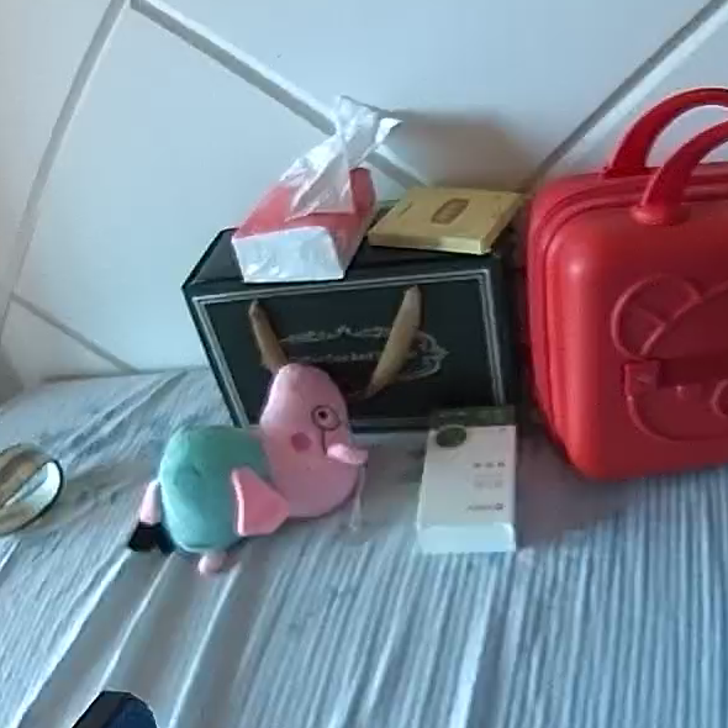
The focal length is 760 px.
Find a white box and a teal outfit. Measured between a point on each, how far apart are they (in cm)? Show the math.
White box: pixel (469, 486), depth ≈ 61.0 cm
Teal outfit: pixel (202, 485), depth ≈ 59.1 cm
Offset across the image ≈ 21.6 cm
Depth offset = 61.0 − 59.1 = 1.9 cm
Straight-line distance = √(offset across the image² + depth offset²) = √(21.6² + 1.9²) = 21.7 cm
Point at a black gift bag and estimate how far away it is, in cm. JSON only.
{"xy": [352, 338], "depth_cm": 64.0}
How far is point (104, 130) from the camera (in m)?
0.647
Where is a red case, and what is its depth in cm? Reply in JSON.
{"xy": [673, 326], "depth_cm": 51.1}
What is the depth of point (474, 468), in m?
0.622
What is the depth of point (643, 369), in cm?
53.4
